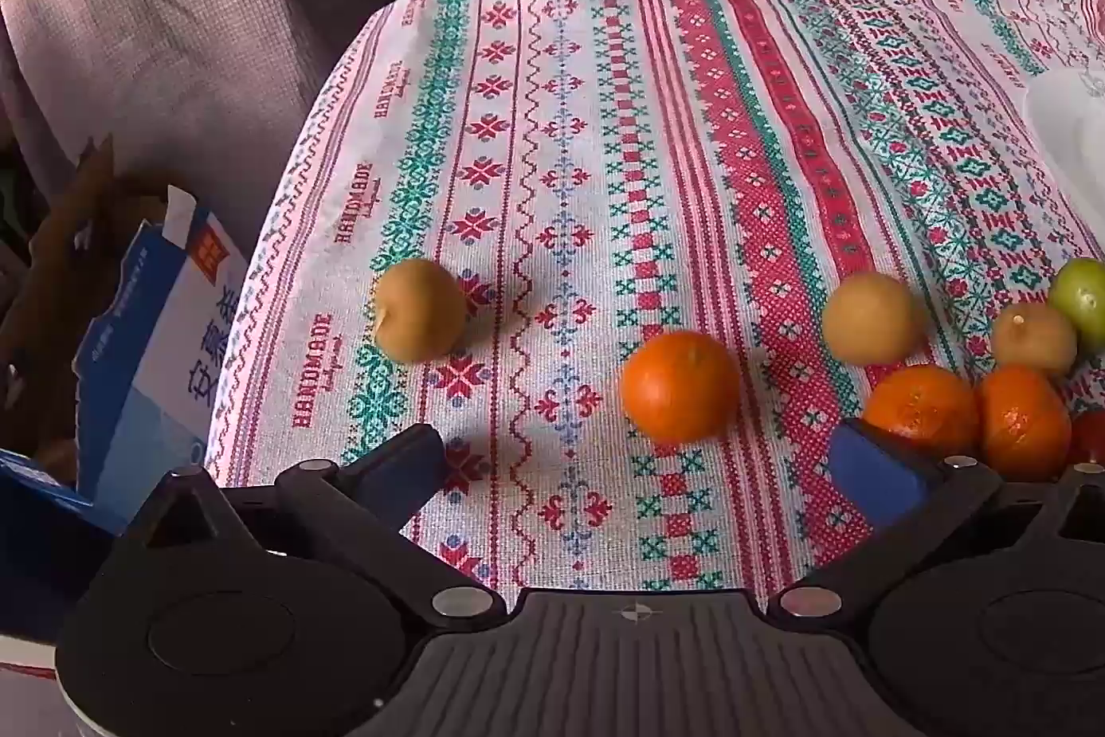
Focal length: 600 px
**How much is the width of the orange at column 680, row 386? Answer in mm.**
31mm

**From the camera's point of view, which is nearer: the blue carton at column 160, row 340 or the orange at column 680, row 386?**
the orange

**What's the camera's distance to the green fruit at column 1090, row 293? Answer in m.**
0.152m

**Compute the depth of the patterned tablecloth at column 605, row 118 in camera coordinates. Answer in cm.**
23.7cm

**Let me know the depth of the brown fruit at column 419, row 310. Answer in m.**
0.158m

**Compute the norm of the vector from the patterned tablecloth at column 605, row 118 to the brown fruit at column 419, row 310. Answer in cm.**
11.9cm

